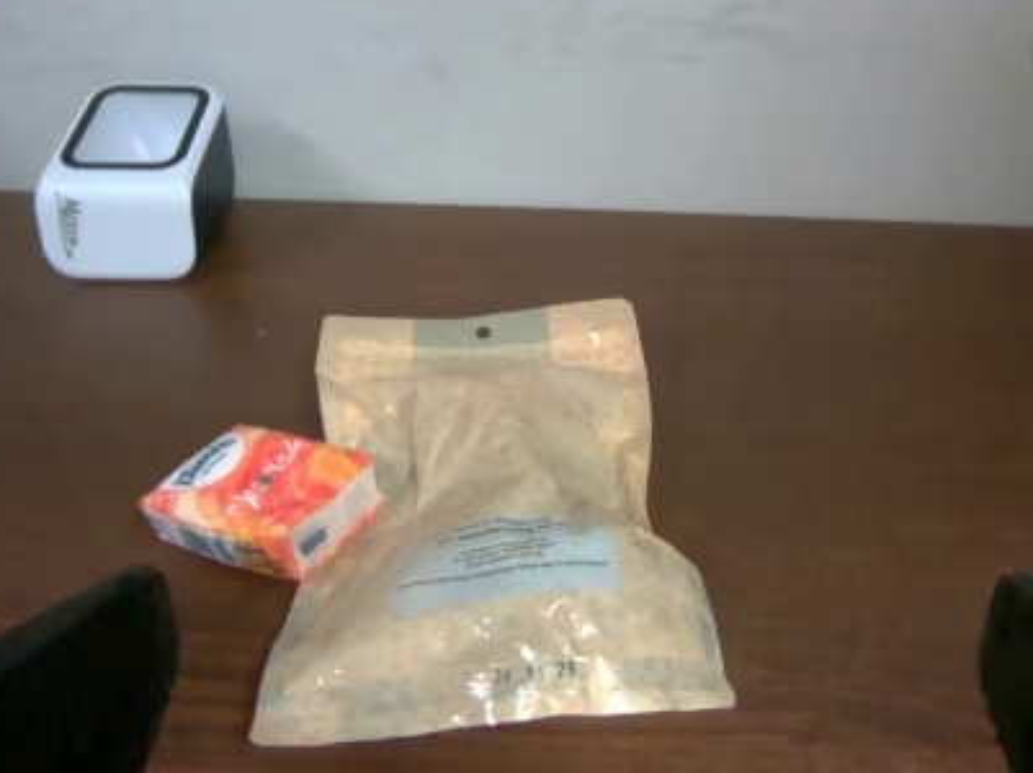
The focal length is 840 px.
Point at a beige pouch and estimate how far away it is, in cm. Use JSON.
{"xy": [506, 609], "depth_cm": 26.4}
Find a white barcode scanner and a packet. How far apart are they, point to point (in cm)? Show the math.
White barcode scanner: at (132, 202), depth ≈ 48.5 cm
Packet: at (269, 498), depth ≈ 30.1 cm
Offset in the image plane ≈ 19.7 cm
Depth offset = 48.5 - 30.1 = 18.4 cm
Straight-line distance = √(offset in the image plane² + depth offset²) = √(19.7² + 18.4²) = 27.0 cm
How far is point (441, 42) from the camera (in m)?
0.580
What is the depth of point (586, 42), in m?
0.580
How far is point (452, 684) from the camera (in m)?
0.253
